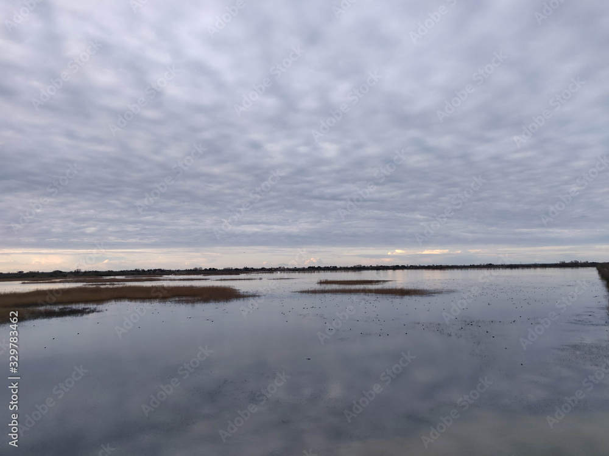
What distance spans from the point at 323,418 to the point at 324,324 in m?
15.1

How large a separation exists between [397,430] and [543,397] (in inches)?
221

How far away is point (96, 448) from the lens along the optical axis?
9641 mm

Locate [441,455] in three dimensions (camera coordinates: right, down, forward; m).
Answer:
(3.31, 5.51, 8.93)

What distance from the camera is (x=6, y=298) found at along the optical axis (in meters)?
45.1

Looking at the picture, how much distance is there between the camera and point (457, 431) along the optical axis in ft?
33.3

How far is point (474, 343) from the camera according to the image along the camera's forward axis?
769 inches

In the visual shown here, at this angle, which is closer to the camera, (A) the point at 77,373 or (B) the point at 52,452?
(B) the point at 52,452

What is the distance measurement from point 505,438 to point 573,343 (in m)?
12.8

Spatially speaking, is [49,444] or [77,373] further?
[77,373]

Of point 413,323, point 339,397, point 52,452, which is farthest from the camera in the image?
point 413,323

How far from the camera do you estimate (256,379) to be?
14.7 meters

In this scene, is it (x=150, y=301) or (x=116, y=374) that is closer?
(x=116, y=374)

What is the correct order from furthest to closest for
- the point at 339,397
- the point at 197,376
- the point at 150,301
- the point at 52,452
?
the point at 150,301 → the point at 197,376 → the point at 339,397 → the point at 52,452

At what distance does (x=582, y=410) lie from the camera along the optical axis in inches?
442

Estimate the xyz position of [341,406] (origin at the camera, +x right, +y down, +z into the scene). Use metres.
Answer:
(1.19, 5.77, 11.90)

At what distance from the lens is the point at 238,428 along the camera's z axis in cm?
1063

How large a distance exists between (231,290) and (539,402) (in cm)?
4860

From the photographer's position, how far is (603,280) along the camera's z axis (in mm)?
65688

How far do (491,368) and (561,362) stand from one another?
136 inches

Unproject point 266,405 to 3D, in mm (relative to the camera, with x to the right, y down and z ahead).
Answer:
(-1256, 5858, 12156)

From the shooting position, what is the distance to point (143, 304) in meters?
40.7

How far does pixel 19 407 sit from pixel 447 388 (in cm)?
1493
